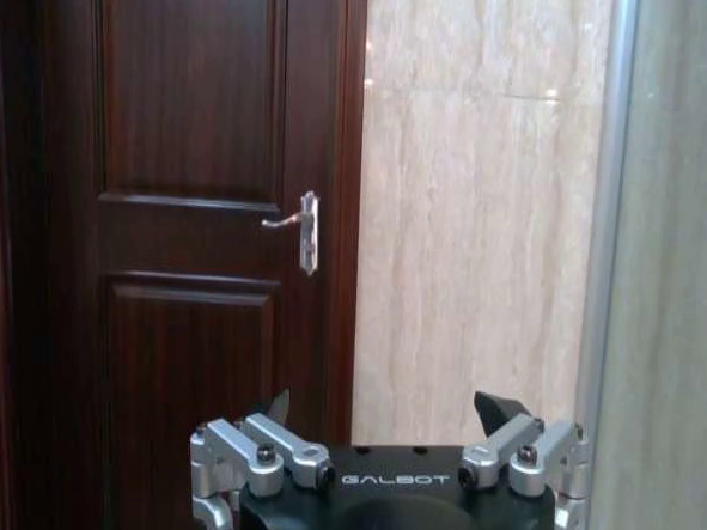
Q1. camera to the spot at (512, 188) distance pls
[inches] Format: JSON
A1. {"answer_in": 30.2}

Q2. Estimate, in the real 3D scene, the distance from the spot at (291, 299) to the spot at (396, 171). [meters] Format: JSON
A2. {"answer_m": 0.321}

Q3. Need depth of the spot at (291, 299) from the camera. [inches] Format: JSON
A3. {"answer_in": 34.8}

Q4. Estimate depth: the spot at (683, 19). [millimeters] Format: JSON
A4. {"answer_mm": 656}

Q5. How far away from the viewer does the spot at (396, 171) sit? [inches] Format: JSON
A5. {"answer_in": 30.2}

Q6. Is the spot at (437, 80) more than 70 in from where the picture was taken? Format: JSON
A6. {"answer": false}

